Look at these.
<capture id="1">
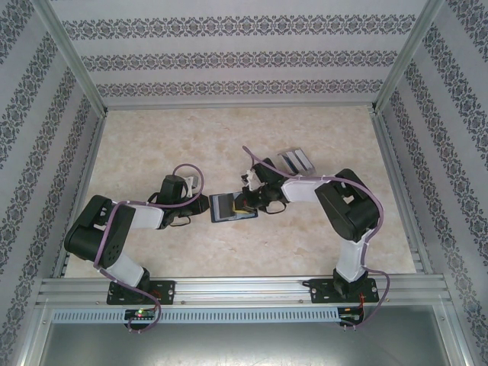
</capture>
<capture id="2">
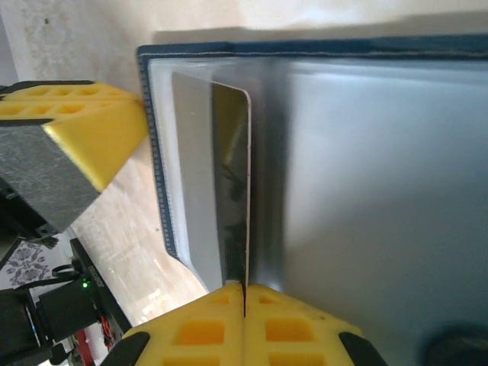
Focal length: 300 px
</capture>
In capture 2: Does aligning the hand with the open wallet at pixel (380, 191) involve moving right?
yep

